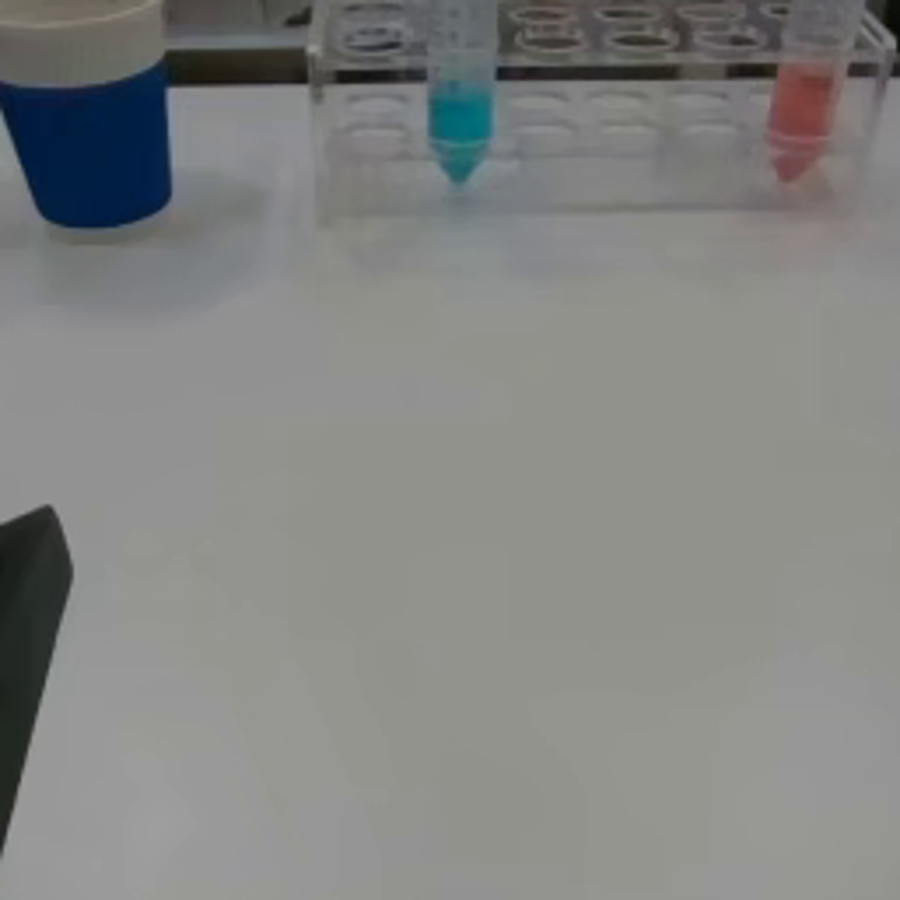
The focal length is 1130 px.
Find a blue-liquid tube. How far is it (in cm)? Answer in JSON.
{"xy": [460, 26], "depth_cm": 44.5}
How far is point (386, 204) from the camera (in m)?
0.504
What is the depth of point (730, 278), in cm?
45.8
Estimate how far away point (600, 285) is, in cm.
45.3
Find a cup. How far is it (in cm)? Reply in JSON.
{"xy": [78, 145], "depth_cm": 44.7}
